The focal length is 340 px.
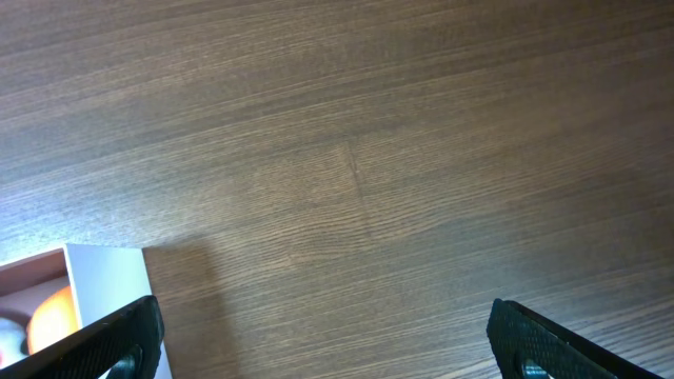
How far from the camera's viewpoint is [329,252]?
30.7cm

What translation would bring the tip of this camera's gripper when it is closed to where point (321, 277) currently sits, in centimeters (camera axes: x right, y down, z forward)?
(-1.1, 4.4, 20.8)

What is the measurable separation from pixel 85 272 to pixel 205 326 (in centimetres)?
10.8

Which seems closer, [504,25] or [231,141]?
[231,141]

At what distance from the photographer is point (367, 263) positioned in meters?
0.30

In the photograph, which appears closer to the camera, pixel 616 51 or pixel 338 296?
pixel 338 296

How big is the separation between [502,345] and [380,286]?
217 millimetres

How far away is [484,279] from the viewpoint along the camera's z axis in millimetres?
303

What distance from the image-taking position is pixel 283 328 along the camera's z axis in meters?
0.29

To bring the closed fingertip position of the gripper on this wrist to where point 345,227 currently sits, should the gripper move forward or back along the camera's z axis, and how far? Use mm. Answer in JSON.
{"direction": "forward", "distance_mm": 217}

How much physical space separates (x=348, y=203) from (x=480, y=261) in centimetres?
13.0

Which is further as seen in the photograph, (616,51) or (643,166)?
(616,51)

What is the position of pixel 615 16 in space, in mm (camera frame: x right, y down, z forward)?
(303, -185, 364)

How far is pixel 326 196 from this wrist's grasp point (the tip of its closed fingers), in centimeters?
22.6

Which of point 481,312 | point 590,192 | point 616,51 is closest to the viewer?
point 481,312

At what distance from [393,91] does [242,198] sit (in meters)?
0.18

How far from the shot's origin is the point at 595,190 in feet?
1.05

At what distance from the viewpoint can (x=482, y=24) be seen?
1.181 feet

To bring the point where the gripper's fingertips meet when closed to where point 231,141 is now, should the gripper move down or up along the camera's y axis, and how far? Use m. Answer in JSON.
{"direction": "up", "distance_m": 0.080}

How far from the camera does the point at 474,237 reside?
1.021 ft

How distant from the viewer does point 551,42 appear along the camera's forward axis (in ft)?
1.17

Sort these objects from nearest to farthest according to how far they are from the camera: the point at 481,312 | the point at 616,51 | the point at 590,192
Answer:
1. the point at 481,312
2. the point at 590,192
3. the point at 616,51

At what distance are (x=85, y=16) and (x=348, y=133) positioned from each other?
307 millimetres

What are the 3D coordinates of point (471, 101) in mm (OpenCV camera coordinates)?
(137, -87, 341)

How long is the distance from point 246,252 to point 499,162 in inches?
9.92

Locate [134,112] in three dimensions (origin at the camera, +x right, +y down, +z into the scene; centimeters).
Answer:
(-19.8, -7.6, 33.6)

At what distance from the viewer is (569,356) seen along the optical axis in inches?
2.58
